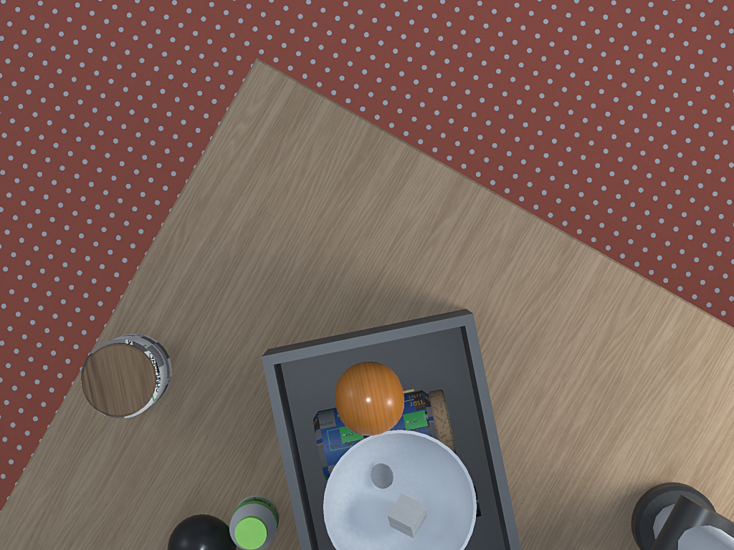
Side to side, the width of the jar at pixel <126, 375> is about 0.07m.
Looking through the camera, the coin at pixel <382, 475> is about 1.79m away.
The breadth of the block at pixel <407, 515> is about 0.03m.
